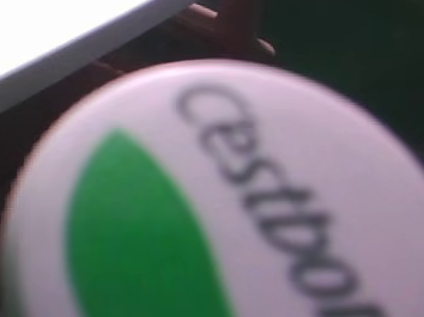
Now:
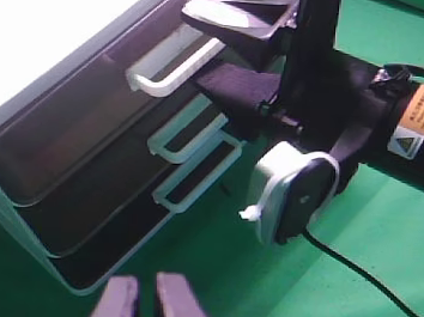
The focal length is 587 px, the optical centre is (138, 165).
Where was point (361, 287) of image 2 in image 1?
out of view
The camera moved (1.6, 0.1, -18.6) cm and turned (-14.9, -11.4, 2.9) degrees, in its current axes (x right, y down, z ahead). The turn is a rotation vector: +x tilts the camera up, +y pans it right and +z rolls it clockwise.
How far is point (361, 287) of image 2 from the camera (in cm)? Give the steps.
Same point in image 1: out of view, so can't triangulate
Estimated depth ≈ 56.8 cm
